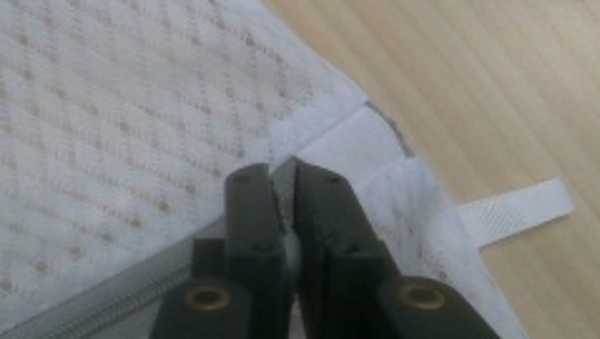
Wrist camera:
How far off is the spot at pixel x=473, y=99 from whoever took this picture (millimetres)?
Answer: Close to 159 mm.
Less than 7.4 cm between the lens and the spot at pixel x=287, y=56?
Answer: No
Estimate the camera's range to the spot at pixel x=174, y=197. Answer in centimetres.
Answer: I'd say 11.9 cm.
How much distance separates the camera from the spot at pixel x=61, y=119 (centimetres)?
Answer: I'd estimate 13.2 cm.
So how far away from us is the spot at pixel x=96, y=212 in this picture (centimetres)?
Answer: It's about 11.2 cm away.
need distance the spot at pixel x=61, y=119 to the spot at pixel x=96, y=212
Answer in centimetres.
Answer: Roughly 3.4 cm.
